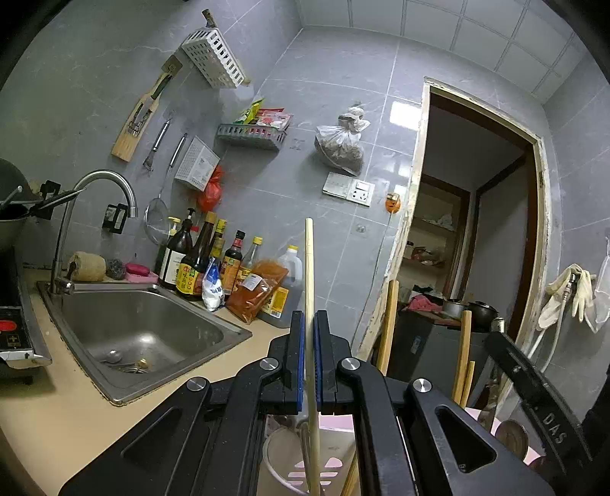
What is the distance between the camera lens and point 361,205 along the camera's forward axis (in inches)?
30.69

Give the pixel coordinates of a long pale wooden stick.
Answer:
(310, 267)

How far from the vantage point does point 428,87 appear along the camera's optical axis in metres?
0.783

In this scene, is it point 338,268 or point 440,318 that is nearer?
point 338,268

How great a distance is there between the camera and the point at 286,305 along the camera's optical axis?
69.6 centimetres

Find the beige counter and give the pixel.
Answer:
(57,427)

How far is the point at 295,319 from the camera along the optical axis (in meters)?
0.110

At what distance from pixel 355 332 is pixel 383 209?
433 millimetres

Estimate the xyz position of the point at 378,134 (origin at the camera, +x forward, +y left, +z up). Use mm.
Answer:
(791, -279, 476)

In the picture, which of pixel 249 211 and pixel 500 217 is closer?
pixel 249 211

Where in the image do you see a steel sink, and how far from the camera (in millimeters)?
[141, 336], 514 millimeters

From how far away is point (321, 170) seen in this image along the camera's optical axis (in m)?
0.811

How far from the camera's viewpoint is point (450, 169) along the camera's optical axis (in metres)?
1.772

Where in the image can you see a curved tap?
(105, 173)

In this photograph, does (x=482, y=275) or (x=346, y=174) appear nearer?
(x=346, y=174)

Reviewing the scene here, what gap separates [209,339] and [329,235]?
1.635ft

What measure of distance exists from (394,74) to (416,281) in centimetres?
171.2

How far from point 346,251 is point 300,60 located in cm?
100.3

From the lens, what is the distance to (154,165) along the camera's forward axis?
0.568 m

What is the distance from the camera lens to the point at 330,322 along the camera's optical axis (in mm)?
764

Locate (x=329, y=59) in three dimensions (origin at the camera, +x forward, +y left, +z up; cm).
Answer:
(85.6, -11.7, 99.3)
